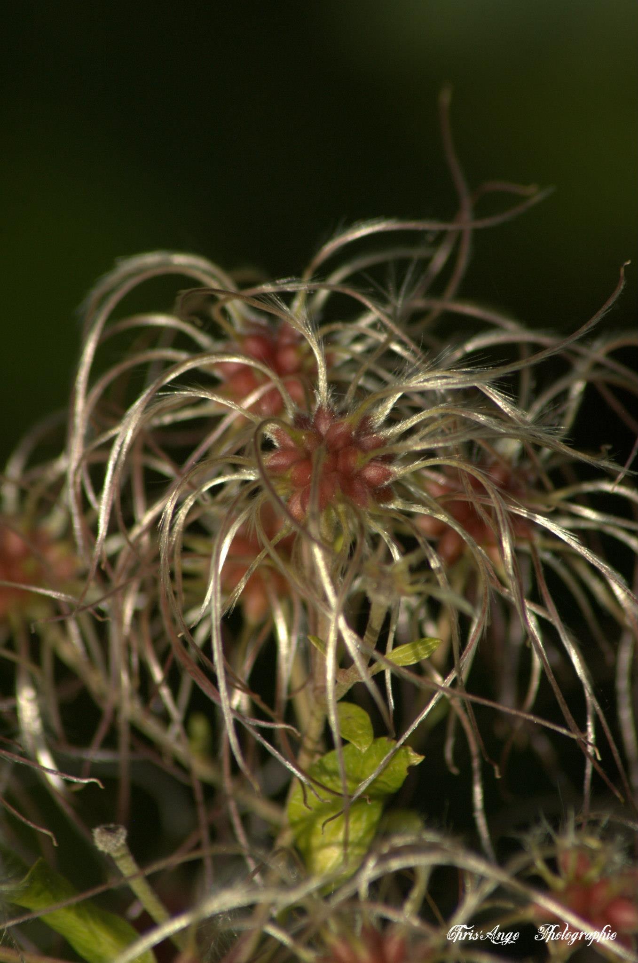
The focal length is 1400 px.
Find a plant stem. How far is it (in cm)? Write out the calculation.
Pixel: (134, 874)
Edges: (101, 826), (183, 950)
Apparent size = sqrt((183 - 101)^2 + (950 - 826)^2) = 149 px
True size ≈ 1.1 cm
Depth = focal length * true size / apparent size = 1400 * 1.1 / 149 = 10.3 cm
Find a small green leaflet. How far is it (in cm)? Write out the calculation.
Pixel: (328, 812)
Edges: (307, 866), (388, 738)
Apparent size = sqrt((388 - 307)^2 + (866 - 738)^2) = 151 px
True size ≈ 1.1 cm
Depth = focal length * true size / apparent size = 1400 * 1.1 / 151 = 10.2 cm
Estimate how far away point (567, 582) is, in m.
0.129
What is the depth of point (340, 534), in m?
0.105
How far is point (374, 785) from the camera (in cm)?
10.3
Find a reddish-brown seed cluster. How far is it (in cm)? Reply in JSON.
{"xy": [330, 462], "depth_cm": 10.3}
